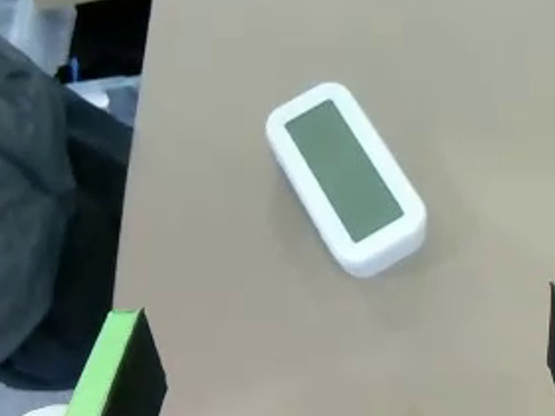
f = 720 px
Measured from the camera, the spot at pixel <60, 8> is 1760 mm away.
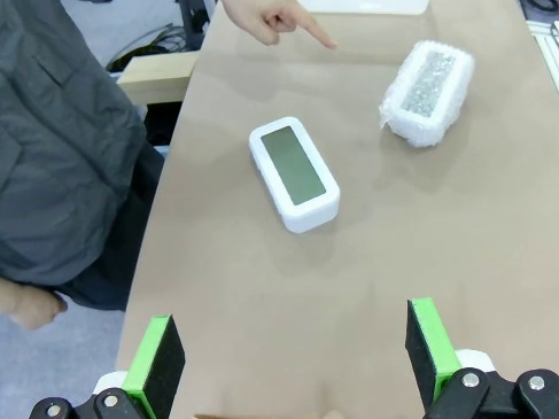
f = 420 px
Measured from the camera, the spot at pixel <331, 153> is 540 mm away.
